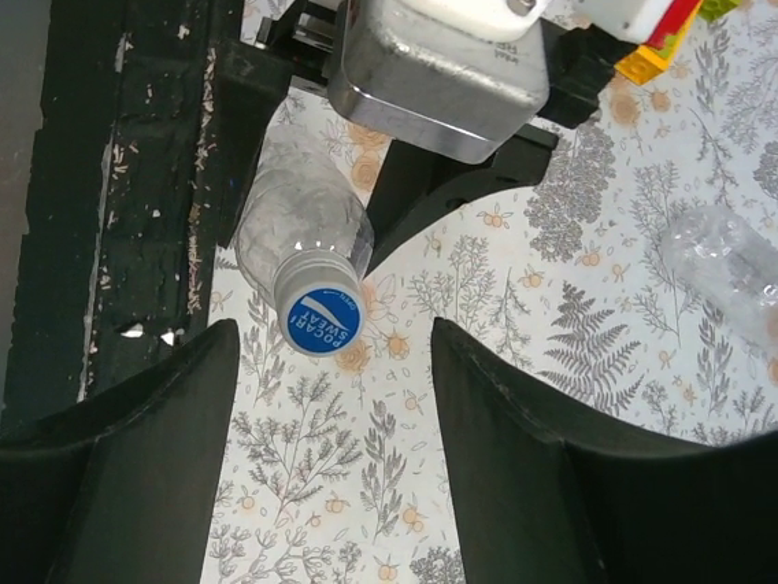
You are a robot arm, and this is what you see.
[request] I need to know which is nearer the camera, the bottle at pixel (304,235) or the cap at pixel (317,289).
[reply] the cap
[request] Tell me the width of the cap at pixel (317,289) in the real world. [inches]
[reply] 1.1 inches
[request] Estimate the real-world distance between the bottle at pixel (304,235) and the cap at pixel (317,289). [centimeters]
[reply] 3.8 centimeters
